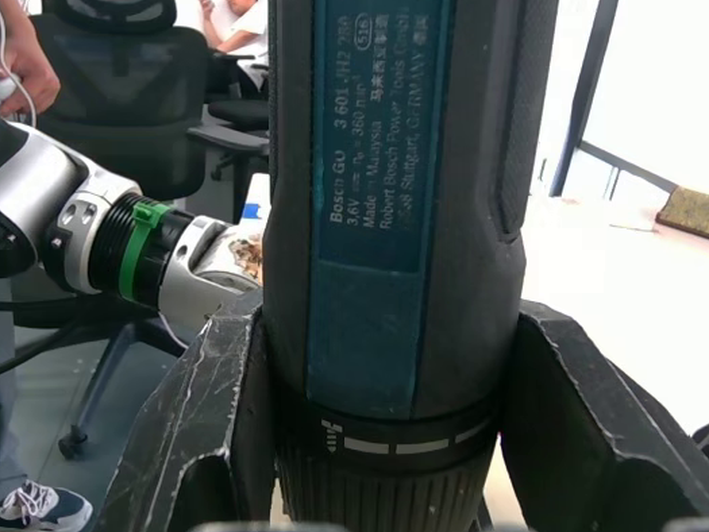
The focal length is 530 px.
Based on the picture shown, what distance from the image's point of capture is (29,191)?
9.93 inches

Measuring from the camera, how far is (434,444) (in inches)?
2.97

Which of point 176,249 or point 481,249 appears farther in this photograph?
point 176,249

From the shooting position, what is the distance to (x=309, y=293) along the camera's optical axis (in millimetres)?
68

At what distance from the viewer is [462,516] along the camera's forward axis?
0.090 m

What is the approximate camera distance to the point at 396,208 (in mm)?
62

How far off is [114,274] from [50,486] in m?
0.933

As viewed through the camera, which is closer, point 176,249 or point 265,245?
point 265,245

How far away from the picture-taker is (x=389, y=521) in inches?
3.23

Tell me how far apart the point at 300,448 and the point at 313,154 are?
44 mm

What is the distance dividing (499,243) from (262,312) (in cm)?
3.5

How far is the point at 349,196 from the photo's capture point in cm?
6.3

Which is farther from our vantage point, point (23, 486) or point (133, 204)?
point (23, 486)

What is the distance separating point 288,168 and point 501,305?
0.032 metres

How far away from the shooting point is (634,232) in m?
0.613

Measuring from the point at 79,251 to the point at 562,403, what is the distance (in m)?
0.259

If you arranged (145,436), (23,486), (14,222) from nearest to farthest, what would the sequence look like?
1. (145,436)
2. (14,222)
3. (23,486)

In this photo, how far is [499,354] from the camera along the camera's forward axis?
74 mm

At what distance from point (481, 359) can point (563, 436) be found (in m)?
0.013

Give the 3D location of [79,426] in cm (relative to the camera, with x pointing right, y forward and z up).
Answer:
(-53.4, 102.4, -31.1)

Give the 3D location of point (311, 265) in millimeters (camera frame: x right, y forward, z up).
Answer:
(-5, 66, 0)

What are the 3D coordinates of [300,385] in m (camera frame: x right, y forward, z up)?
(-0.007, 0.074, -0.017)

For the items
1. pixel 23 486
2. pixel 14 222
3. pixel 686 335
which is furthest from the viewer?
pixel 23 486
